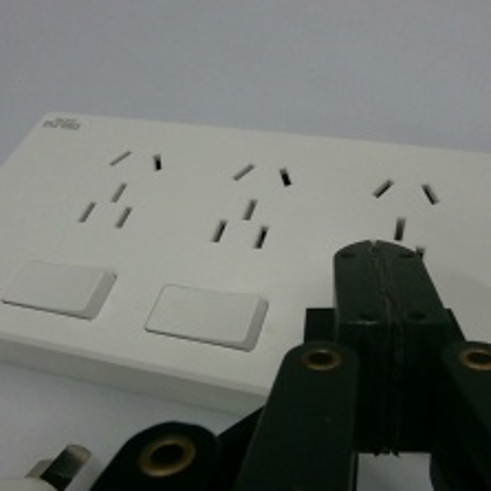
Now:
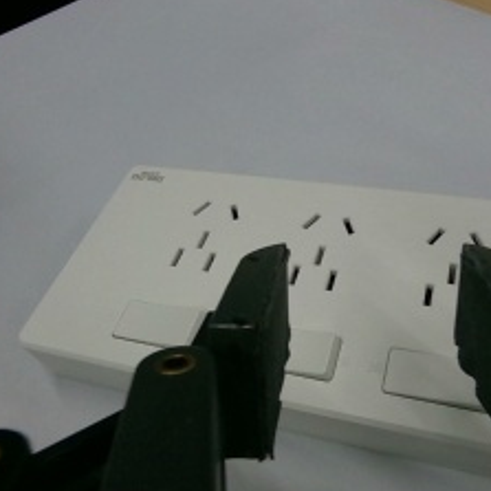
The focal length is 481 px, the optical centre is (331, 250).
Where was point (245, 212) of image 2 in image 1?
[169, 162]
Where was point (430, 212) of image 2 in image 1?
[379, 163]
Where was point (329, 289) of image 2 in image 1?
[258, 247]
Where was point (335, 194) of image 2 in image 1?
[273, 144]
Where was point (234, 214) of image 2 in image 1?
[157, 165]
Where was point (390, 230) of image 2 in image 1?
[332, 181]
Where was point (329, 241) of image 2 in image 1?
[262, 193]
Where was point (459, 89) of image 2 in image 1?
[421, 39]
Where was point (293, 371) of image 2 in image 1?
[210, 339]
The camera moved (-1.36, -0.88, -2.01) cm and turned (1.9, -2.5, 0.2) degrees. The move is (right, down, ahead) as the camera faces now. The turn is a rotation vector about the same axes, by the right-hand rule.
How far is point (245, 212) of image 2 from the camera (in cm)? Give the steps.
Match in image 1: (169, 162)
Lens distortion: small
With the camera's turn undone = (169, 162) rotated by (-1.9, 2.5, -0.2) degrees = (193, 180)
Disparity in x = 193 - 245 = -52 px
Pixels from centre = 193 - 331 = -138 px
Depth = (focal length * move right - pixels from centre * move ahead) / disparity = (481 * (-1.36) - (-138) * (-2.01)) / (-52) = (-654.16 - 277.38) / (-52) = -931.54 / (-52) = 17.9 cm
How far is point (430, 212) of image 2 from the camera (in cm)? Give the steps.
Match in image 1: (379, 163)
Lens distortion: small
With the camera's turn undone = (379, 163) rotated by (-1.9, 2.5, -0.2) degrees = (400, 179)
Disparity in y = 179 - 212 = -33 px
Pixels from centre = 179 - 250 = -71 px
Depth = (focal length * move down - pixels from centre * move ahead) / disparity = (481 * (-0.88) - (-71) * (-2.01)) / (-33) = (-423.28 - 142.71) / (-33) = -565.99 / (-33) = 17.2 cm
